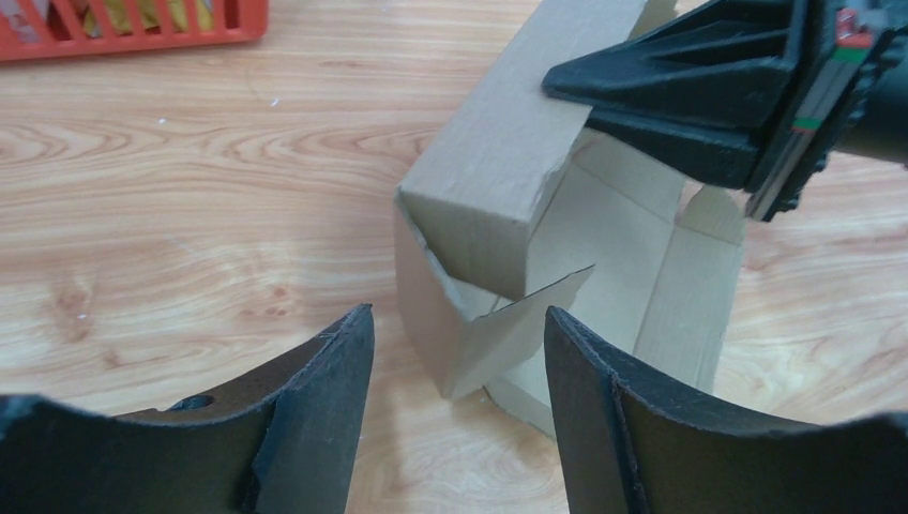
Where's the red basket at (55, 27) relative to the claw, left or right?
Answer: I'd say left.
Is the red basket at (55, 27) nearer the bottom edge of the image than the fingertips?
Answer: No.
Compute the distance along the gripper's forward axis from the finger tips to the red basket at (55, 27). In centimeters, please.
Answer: Estimated 16.9 centimeters.
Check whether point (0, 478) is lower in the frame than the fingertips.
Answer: Yes.
